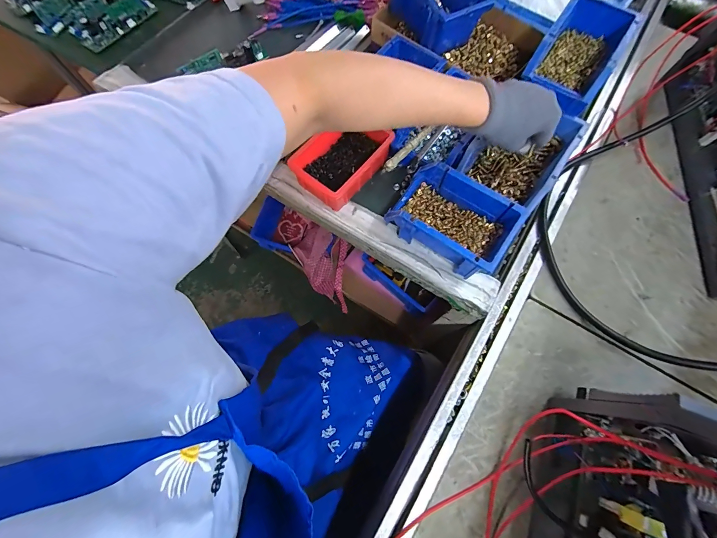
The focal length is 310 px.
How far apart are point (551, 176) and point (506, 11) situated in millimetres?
354

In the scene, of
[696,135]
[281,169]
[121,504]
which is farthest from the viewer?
[696,135]

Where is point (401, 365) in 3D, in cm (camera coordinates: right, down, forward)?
(8.0, 17.9, 57.8)

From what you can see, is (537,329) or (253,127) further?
(537,329)

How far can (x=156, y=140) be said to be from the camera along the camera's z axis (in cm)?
16.6

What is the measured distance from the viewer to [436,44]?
516 millimetres

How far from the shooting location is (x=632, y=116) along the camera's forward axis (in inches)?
23.16

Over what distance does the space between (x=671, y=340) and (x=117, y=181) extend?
2.162 feet

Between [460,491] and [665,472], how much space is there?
206mm

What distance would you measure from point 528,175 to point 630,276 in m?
0.219

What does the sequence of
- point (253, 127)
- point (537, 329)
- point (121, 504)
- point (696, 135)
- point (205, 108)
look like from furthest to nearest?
point (696, 135) > point (537, 329) > point (253, 127) > point (205, 108) > point (121, 504)

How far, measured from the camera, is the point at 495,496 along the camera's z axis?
0.390 m

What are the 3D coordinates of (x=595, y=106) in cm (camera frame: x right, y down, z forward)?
(44.5, -30.4, 58.6)

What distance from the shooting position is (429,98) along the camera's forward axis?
0.985ft

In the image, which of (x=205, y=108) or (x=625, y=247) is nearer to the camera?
(x=205, y=108)

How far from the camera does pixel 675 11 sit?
0.718m

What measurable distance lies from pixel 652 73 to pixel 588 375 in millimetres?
606

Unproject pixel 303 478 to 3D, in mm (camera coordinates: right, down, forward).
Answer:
(-78, 295, 440)

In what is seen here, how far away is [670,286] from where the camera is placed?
1.562 feet

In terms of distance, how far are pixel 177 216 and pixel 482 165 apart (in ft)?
1.487

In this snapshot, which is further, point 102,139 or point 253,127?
point 253,127

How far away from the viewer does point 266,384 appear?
450 mm

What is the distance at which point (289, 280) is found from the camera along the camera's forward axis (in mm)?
1239
